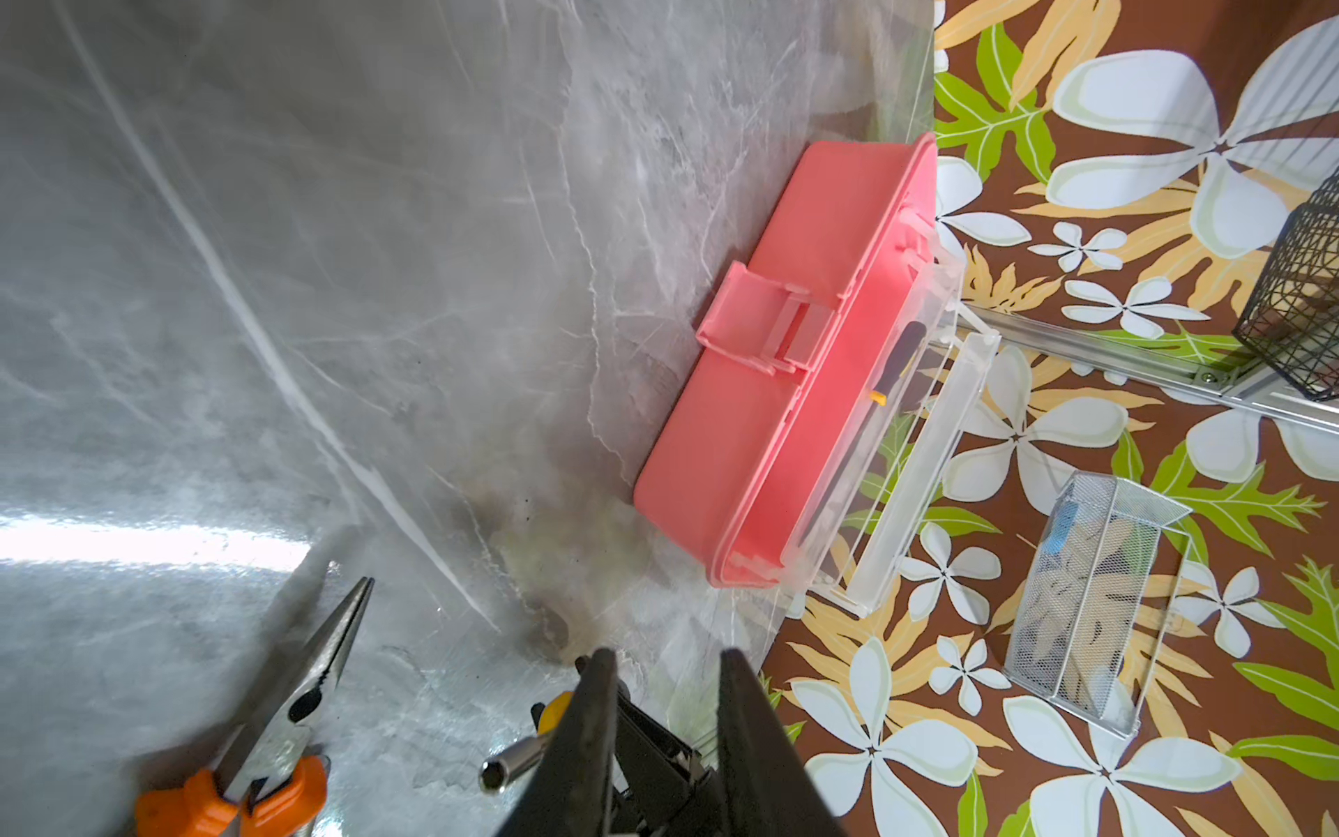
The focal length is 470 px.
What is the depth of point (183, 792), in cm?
14.4
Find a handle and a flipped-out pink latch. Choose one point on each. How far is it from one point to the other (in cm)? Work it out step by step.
Handle: at (188, 812), depth ≈ 14.0 cm
Flipped-out pink latch: at (764, 323), depth ≈ 26.2 cm
Gap in the image plane ≈ 25.3 cm
Depth gap = 26.2 - 14.0 = 12.2 cm
Distance = √(gap in the image plane² + depth gap²) = √(25.3² + 12.2²) = 28.1 cm
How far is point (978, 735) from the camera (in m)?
0.66
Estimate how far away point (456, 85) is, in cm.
13.9
